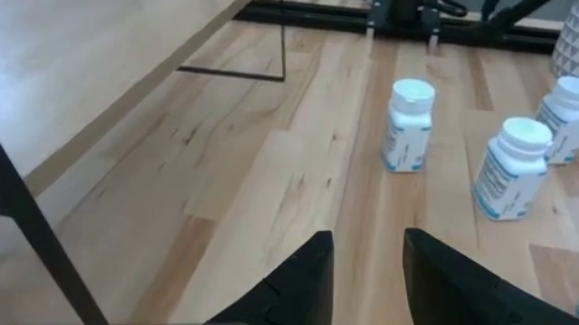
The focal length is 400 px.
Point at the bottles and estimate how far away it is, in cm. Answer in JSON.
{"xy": [410, 124], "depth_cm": 37.2}
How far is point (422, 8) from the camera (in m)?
0.69
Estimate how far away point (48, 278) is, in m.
0.30
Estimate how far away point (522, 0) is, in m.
0.65
